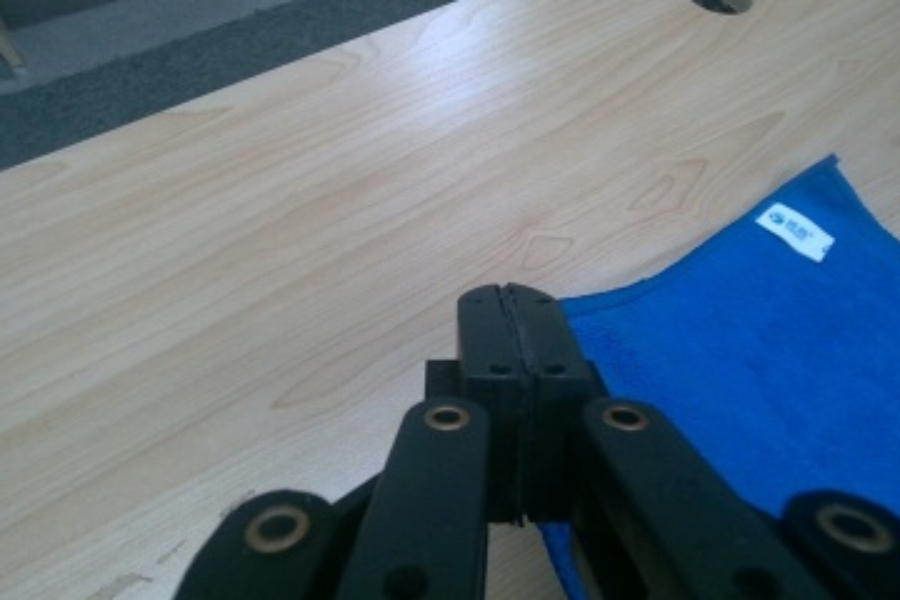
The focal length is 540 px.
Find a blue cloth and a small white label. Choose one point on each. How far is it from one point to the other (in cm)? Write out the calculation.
Blue cloth: at (796, 363), depth ≈ 23.6 cm
Small white label: at (796, 231), depth ≈ 27.0 cm
Gap across the image ≈ 6.6 cm
Depth gap = 27.0 - 23.6 = 3.4 cm
Distance = √(gap across the image² + depth gap²) = √(6.6² + 3.4²) = 7.4 cm
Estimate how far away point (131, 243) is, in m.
0.248
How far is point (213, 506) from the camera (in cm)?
19.6
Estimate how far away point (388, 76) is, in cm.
31.4
